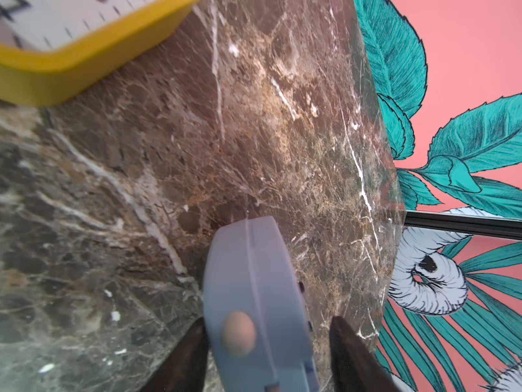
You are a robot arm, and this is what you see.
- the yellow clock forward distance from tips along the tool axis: 1.6 centimeters
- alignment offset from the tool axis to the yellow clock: left: 7.5 centimeters / up: 9.8 centimeters
